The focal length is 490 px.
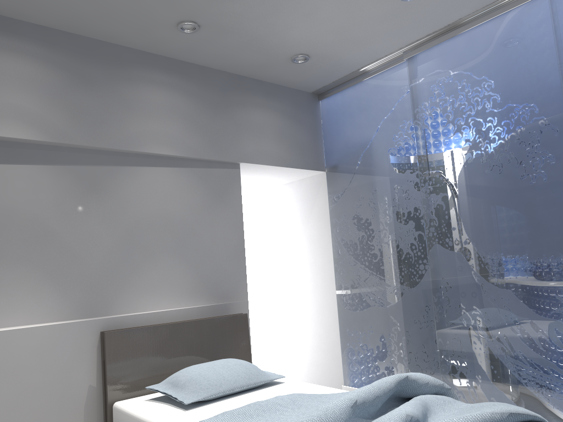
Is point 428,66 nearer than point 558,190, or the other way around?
point 558,190

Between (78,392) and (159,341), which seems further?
(159,341)

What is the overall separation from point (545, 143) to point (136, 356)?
2820 millimetres

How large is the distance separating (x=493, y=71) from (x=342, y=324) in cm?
237

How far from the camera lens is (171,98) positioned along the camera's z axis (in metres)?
3.60

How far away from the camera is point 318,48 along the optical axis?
12.0 ft

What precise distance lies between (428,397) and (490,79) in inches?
85.3

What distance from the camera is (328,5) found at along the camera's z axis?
308 cm

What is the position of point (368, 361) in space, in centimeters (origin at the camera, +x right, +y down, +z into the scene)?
(72, 126, 408)

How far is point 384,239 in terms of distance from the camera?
3.96 meters

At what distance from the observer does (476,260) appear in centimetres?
331

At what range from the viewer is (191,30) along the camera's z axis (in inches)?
128

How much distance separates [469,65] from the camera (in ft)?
11.1

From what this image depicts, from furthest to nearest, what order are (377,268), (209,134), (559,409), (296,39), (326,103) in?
(326,103), (377,268), (209,134), (296,39), (559,409)

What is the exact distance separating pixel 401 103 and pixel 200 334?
7.64 ft

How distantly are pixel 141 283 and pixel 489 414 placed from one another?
2.30m

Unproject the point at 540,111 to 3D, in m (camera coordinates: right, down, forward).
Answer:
(1.59, -0.61, 3.00)

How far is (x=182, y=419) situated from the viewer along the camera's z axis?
2.38 meters

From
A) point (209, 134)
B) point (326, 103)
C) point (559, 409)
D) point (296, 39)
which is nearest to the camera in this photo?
point (559, 409)

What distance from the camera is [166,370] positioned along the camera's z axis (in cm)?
310

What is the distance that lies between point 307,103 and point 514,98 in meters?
1.90

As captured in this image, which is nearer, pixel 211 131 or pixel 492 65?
pixel 492 65

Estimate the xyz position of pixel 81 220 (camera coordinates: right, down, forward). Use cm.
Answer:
(-129, 6, 313)
